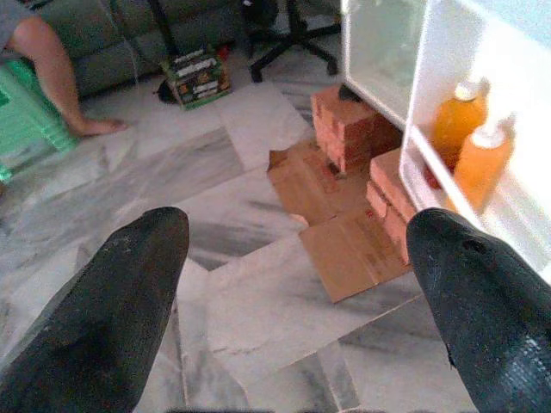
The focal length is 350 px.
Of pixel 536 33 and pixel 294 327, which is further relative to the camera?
pixel 294 327

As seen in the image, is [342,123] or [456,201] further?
[342,123]

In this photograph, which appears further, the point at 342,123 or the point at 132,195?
the point at 132,195

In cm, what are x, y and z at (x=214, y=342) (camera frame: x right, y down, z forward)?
(-15.1, 32.3, 83.6)

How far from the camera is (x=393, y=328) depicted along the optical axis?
79.1 cm

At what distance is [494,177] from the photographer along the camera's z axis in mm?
494

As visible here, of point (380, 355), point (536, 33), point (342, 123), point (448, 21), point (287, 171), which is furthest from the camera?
point (287, 171)

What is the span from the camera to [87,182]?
1328 millimetres

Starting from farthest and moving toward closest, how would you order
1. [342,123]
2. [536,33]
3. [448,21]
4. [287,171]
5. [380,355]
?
[287,171], [342,123], [380,355], [448,21], [536,33]

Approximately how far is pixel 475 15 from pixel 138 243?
0.542m

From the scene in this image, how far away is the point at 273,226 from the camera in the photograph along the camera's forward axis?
1.019 meters

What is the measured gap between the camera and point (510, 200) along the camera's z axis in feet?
1.577

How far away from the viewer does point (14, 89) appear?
4.130 ft

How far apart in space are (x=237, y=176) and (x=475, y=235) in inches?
44.37

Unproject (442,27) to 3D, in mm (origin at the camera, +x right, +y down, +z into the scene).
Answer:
(224, -245, 469)

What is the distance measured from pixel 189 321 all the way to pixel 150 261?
876 millimetres

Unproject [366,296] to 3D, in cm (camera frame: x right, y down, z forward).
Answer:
(21.4, 21.4, 84.4)

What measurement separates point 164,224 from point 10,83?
5.089 feet

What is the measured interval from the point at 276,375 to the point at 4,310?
84.8cm

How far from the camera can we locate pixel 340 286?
2.833 feet

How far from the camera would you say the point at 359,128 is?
971 millimetres

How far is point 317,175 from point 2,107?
3.918ft

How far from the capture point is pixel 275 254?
3.142 feet
